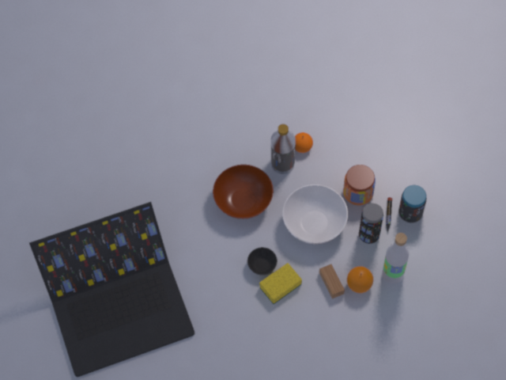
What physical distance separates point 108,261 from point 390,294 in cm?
77.2

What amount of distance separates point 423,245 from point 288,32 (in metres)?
0.809

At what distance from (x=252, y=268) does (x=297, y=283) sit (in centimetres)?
13.4

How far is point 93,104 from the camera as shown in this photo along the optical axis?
339.3 centimetres

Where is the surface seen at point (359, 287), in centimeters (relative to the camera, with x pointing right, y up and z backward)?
(28.5, -26.2, -304.9)

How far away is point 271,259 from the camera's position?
3.138 m

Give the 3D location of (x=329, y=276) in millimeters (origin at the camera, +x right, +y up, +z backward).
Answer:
(207, -235, -3089)

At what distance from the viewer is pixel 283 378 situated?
2.990m

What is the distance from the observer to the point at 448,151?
3.296 m

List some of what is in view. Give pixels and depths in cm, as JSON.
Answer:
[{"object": "bowl", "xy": [243, 191], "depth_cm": 324.5}, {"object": "sponge", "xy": [281, 283], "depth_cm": 307.8}]

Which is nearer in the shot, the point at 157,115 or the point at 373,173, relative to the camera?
the point at 373,173

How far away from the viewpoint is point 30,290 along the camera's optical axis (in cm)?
312.0

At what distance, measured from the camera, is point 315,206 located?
3.215 meters

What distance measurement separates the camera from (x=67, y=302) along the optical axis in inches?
121.57

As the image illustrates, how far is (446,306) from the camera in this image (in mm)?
3075

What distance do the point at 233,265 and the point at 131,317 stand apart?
0.316 metres

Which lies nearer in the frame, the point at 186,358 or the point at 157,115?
the point at 186,358

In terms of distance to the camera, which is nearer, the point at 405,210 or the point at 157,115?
the point at 405,210
